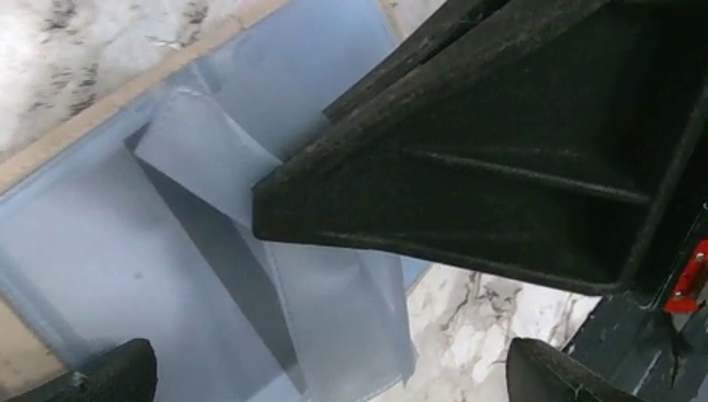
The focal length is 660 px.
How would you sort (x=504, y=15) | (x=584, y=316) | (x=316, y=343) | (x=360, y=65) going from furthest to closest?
(x=584, y=316), (x=360, y=65), (x=316, y=343), (x=504, y=15)

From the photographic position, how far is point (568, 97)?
0.416ft

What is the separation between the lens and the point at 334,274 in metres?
0.162

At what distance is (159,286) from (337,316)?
0.045 m

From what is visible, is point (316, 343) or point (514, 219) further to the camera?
point (316, 343)

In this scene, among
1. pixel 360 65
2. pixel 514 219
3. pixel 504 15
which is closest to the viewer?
pixel 504 15

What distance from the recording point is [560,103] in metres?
0.127

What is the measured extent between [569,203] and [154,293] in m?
0.099

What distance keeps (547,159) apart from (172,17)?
10.1cm

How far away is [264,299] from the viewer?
0.181 m

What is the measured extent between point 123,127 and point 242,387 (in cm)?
7.5

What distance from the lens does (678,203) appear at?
125mm

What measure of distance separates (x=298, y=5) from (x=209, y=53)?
3.6 cm

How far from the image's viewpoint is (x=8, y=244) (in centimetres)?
14.0

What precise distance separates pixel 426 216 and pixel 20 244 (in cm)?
8.8

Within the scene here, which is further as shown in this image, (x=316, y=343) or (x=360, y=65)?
(x=360, y=65)

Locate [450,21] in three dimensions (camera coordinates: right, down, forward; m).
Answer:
(0.019, -0.035, 0.133)

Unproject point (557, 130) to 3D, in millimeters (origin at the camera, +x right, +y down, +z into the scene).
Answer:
(40, -14, 131)

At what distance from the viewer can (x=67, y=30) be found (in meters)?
0.154

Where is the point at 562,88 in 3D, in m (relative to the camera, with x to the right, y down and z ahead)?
(0.039, -0.021, 0.126)

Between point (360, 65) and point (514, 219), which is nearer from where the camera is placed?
point (514, 219)

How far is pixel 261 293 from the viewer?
0.589 ft

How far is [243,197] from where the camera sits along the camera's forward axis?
14.3 centimetres
